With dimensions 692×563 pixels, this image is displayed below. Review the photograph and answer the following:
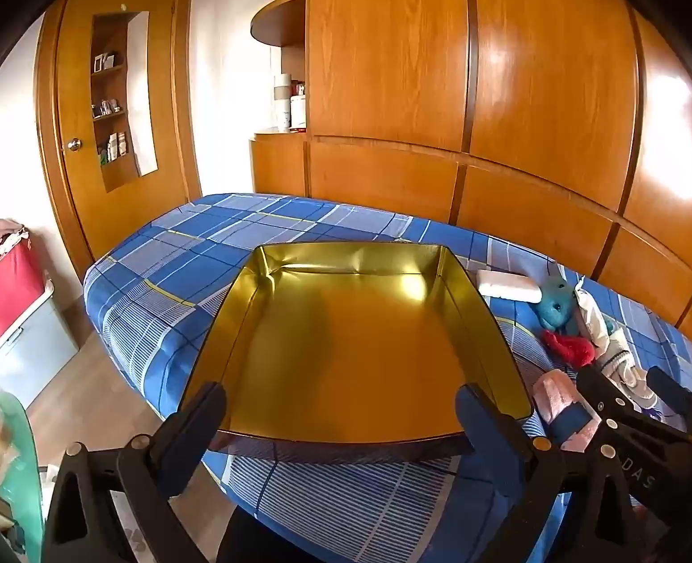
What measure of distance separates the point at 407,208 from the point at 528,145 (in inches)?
12.56

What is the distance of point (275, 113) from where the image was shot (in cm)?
95.7

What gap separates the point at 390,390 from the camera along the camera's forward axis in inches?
9.62

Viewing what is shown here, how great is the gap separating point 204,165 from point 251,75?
0.72 metres

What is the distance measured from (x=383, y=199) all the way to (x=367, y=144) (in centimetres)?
13.9

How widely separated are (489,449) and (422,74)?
24.31 inches

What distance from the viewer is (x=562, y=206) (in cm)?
42.9

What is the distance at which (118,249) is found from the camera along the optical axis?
19.81 inches

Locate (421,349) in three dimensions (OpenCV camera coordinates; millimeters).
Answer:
(83, 73, 287)

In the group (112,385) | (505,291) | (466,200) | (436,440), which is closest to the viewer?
(436,440)

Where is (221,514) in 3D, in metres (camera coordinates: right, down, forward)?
(-0.329, 0.607, 0.472)

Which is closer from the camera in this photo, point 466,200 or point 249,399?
point 249,399

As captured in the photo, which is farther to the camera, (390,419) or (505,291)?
(505,291)

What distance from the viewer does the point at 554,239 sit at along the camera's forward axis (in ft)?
1.54

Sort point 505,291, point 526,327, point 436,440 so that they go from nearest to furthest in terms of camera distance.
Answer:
point 436,440 < point 526,327 < point 505,291

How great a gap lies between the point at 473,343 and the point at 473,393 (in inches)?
8.17

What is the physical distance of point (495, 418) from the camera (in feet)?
0.25

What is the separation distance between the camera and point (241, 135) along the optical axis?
51.60 inches

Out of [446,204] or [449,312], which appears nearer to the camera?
[449,312]

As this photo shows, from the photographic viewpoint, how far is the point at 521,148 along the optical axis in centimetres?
42.1

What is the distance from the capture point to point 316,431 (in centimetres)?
20.8

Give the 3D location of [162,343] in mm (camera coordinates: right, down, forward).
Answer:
(-224, 72, 274)

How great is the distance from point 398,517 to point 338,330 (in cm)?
20.9
